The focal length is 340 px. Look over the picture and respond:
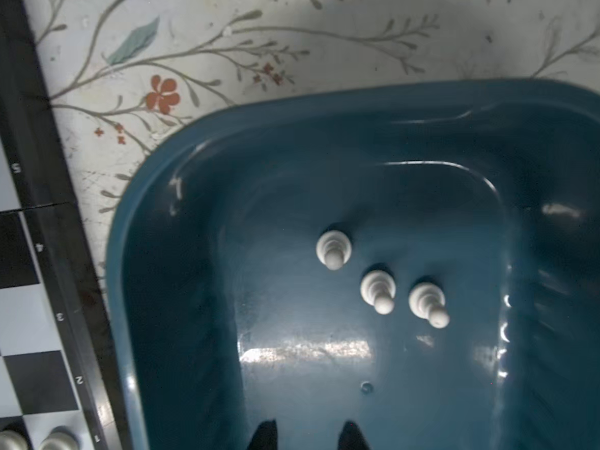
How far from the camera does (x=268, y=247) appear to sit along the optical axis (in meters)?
0.161

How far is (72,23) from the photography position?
15.6 cm

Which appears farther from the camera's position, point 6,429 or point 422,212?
point 6,429

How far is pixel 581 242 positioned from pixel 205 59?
6.37 inches

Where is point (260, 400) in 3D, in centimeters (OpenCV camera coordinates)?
(-2.0, 8.6, 17.5)

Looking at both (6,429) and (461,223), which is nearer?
(461,223)

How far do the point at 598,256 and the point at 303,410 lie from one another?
142 mm

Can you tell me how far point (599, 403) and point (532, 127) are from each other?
9.3 centimetres

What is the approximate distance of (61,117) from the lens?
163 mm

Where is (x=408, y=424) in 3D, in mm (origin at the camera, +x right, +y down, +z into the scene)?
(57, 97, 171)

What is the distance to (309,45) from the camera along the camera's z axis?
0.150 m

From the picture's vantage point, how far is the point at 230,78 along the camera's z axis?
154 mm

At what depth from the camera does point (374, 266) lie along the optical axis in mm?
158

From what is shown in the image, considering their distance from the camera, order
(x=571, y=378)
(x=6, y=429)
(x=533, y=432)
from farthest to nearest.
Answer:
(x=6, y=429) > (x=533, y=432) > (x=571, y=378)

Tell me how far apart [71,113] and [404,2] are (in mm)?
153

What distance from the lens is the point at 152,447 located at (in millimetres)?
113

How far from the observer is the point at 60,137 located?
0.541 feet
